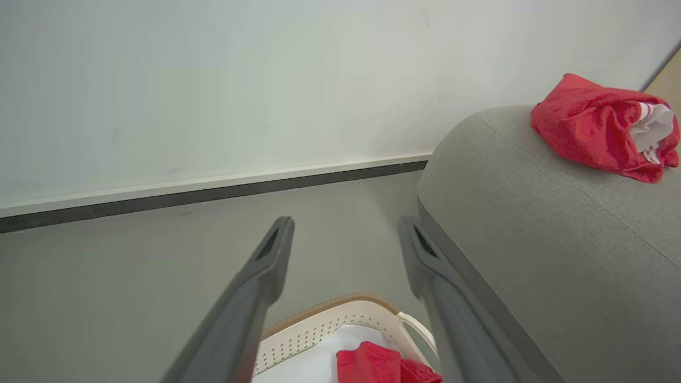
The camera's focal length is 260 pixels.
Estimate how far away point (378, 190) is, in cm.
79.9
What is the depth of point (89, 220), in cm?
55.1
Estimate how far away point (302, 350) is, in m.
0.40
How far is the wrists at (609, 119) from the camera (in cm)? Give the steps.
Physical span: about 11.4 cm
Edge pixels: (596, 168), (618, 88)
Apparent span = sqrt((618 - 596)^2 + (168 - 88)^2) = 83 px
Depth = focal length * physical span / apparent span = 260 * 11.4 / 83 = 35.7 cm
